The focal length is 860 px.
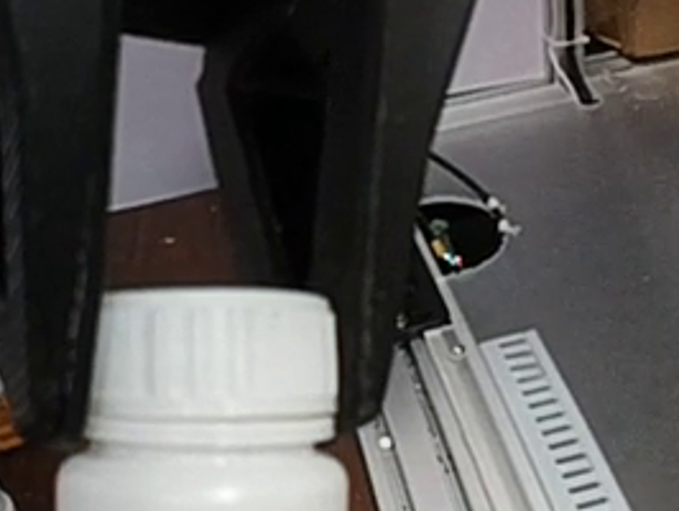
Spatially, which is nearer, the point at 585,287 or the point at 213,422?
the point at 213,422

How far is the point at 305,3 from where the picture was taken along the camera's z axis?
119 millimetres

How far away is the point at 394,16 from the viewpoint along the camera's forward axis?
0.099m

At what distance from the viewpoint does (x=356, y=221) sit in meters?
0.099

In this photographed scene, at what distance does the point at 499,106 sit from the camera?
792mm

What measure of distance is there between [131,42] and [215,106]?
601 mm

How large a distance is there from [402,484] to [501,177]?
313 mm

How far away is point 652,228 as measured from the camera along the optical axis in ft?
2.028

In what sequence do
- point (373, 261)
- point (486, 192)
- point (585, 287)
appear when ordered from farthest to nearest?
point (486, 192)
point (585, 287)
point (373, 261)

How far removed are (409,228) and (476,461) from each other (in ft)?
1.300

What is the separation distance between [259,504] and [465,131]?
71.5 centimetres

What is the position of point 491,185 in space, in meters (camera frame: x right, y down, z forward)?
(0.125, -0.056, 0.697)

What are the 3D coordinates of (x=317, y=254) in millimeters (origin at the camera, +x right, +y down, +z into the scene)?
(-3, 0, 106)

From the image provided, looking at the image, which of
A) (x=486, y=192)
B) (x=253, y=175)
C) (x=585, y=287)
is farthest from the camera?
(x=486, y=192)

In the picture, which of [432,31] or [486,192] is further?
[486,192]

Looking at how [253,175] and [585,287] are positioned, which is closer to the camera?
[253,175]

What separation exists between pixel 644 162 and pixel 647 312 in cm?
18.6

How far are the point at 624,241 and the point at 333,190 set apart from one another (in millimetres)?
549

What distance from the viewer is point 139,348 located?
0.081 m

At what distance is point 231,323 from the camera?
3.22 inches

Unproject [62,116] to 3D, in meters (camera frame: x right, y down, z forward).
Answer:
(-0.026, -0.013, 0.078)

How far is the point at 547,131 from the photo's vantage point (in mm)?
752

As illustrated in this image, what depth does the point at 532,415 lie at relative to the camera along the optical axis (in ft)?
1.622
